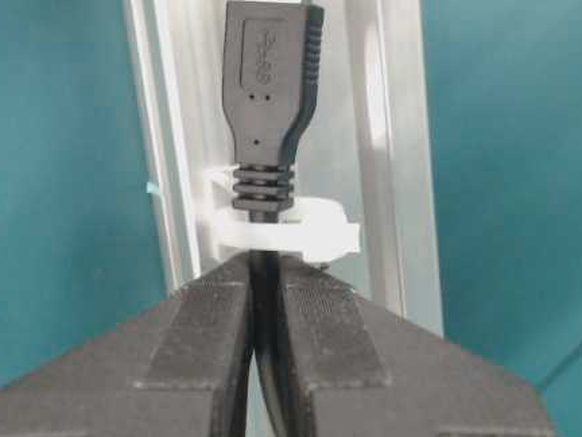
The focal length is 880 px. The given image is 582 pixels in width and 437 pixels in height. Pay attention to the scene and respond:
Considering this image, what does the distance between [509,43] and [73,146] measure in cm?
12.1

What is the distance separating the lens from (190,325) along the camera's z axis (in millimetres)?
111

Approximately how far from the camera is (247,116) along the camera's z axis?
153mm

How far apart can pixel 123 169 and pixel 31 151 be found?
0.02 metres

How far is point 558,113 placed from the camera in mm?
251

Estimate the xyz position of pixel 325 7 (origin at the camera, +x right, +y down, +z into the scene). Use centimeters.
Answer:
(0.8, -4.7, 19.9)

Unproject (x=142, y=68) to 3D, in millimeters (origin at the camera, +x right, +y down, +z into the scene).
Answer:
(-34, -34, 198)

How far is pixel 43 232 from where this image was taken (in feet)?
0.66

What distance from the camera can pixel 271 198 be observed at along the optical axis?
156 millimetres

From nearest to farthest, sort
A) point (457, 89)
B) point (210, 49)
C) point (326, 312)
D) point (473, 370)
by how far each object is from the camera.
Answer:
point (473, 370) < point (326, 312) < point (210, 49) < point (457, 89)

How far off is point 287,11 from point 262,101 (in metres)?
0.02

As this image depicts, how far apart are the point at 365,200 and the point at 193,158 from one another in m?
0.04

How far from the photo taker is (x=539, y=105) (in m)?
0.25

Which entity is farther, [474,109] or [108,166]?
[474,109]

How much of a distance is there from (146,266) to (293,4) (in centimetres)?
8.7

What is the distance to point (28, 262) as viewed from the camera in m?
0.20

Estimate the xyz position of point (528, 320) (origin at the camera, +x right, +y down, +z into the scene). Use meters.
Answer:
(0.070, 0.030, 0.260)

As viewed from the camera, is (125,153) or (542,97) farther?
(542,97)

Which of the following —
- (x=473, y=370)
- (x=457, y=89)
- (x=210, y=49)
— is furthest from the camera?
(x=457, y=89)

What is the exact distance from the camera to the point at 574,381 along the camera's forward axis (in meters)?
0.27

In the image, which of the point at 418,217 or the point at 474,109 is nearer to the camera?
the point at 418,217

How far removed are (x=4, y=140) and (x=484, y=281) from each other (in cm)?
13.7

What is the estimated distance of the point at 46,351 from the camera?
205mm
